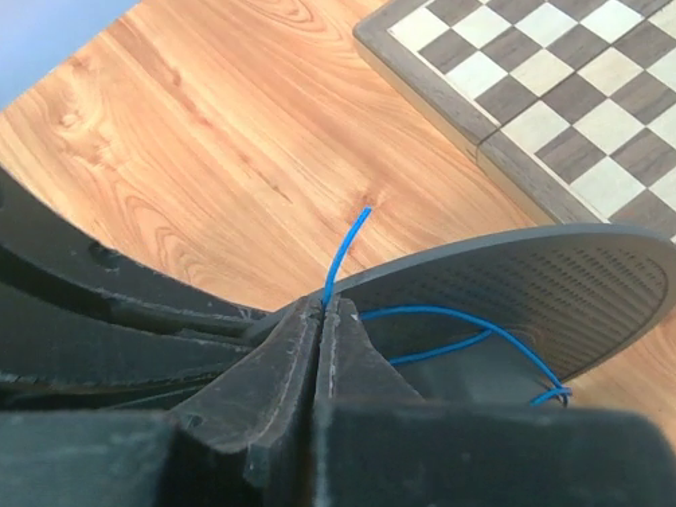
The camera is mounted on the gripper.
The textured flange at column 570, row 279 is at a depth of eighteen centimetres.
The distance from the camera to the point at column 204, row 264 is forty centimetres.
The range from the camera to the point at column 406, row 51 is forty-one centimetres.
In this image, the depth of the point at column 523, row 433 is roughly three centimetres.
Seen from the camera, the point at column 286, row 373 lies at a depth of nine centimetres.
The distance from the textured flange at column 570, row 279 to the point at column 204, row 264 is twenty-eight centimetres.
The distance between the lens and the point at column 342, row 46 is forty-six centimetres.
